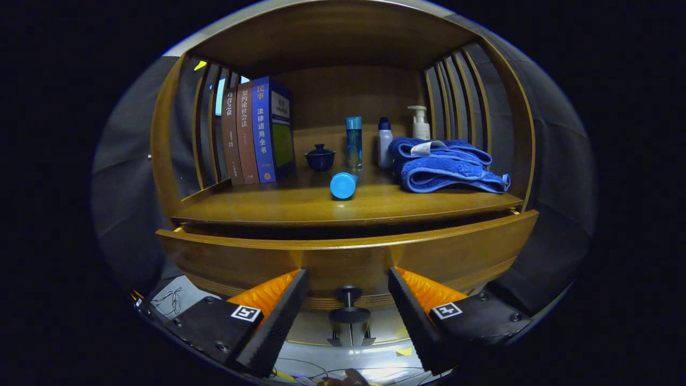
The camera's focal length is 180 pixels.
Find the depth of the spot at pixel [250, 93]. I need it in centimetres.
Roughly 25.0 centimetres from the viewpoint.

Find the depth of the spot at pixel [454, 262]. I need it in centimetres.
Roughly 12.9 centimetres from the viewpoint.

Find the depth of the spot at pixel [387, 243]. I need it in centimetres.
Roughly 12.0 centimetres from the viewpoint.

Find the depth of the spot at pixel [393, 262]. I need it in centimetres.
Roughly 12.5 centimetres from the viewpoint.

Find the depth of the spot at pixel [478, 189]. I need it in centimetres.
Roughly 20.9 centimetres from the viewpoint.

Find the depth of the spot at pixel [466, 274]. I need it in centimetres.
Roughly 13.4 centimetres from the viewpoint.

